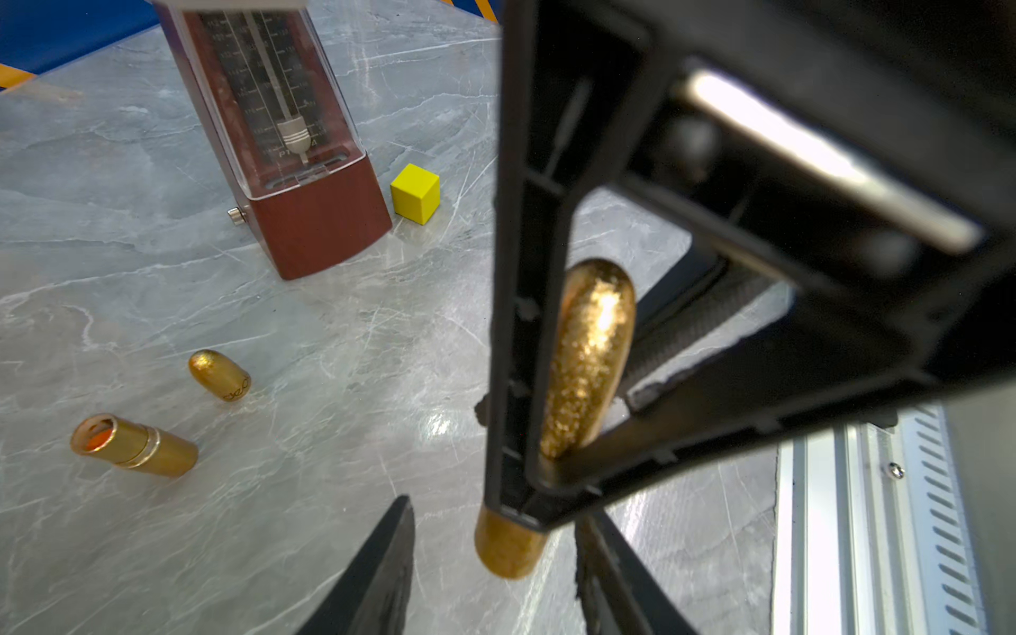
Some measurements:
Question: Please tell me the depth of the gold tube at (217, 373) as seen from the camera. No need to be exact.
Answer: Around 20 centimeters

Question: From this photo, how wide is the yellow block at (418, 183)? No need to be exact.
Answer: Around 4 centimeters

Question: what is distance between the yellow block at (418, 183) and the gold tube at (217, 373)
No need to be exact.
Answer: Around 18 centimeters

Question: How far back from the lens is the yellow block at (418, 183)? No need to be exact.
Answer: Around 29 centimeters

